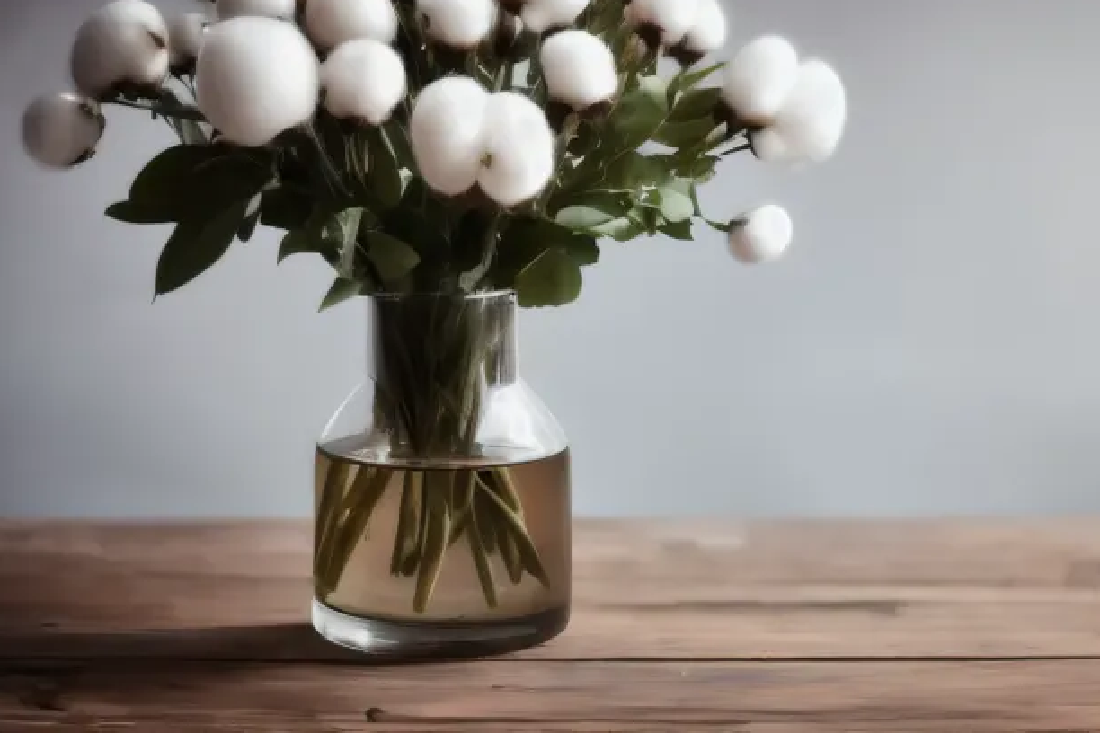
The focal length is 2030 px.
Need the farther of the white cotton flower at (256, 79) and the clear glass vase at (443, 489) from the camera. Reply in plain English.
Comparing the white cotton flower at (256, 79) with the clear glass vase at (443, 489), the object at greater depth is the clear glass vase.

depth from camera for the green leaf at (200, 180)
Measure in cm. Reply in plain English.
The estimated depth of the green leaf at (200, 180) from the camera is 111.2 cm.

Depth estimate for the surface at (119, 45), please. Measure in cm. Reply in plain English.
Looking through the camera, the surface at (119, 45) is about 106.9 cm away.

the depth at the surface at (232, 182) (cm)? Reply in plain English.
The range from the camera to the surface at (232, 182) is 111.2 cm.

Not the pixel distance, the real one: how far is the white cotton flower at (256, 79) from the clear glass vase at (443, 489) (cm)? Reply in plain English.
The white cotton flower at (256, 79) and the clear glass vase at (443, 489) sit about 29.0 cm from each other.

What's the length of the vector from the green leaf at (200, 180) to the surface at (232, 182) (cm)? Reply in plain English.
The estimated distance from the surface at (232, 182) to the green leaf at (200, 180) is 1.8 cm.

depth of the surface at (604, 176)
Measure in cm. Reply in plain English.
The distance between the lens and the surface at (604, 176) is 116.6 cm.

